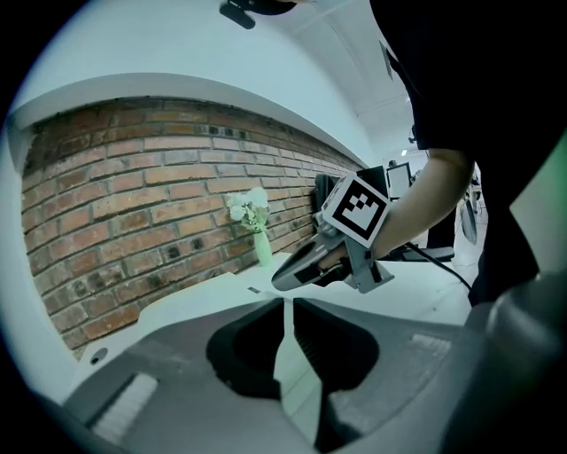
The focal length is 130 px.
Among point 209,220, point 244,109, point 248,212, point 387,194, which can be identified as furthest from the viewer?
point 387,194

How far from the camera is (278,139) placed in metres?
0.653

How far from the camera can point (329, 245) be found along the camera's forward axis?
0.524 ft

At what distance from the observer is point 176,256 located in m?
0.327

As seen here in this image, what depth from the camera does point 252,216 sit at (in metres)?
0.377

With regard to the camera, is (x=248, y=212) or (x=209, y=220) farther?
(x=209, y=220)

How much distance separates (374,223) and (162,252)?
486 mm

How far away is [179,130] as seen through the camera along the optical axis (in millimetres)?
318

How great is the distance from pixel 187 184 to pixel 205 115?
29.9cm

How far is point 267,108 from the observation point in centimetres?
47.8

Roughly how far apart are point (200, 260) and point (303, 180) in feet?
2.277

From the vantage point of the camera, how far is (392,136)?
2460 mm

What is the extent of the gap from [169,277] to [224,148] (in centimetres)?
48.4

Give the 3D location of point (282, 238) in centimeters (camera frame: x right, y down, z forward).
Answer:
(-2.0, 3.9, 64.0)

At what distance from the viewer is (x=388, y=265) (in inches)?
11.72

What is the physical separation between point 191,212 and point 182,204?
0.121 ft

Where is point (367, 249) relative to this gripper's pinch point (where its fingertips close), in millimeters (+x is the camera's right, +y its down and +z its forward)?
(86, -32, 31)

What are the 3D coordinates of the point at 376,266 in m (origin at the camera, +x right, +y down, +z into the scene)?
(0.130, 0.052, 0.170)

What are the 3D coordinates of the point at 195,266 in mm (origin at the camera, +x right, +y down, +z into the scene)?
(-284, 111, 364)

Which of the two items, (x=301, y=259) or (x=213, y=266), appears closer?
(x=301, y=259)

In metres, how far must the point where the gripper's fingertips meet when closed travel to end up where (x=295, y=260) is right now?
0.087

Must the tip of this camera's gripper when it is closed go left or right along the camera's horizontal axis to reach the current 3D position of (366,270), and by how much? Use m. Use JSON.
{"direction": "right", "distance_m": 0.091}

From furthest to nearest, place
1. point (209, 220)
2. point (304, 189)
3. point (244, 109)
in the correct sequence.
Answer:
point (304, 189) > point (244, 109) > point (209, 220)

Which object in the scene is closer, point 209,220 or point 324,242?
point 324,242

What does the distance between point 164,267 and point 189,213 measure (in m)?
0.178

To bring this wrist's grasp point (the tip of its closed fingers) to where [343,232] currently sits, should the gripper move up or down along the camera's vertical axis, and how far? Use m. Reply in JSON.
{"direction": "up", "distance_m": 0.051}

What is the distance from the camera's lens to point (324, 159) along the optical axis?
1038mm
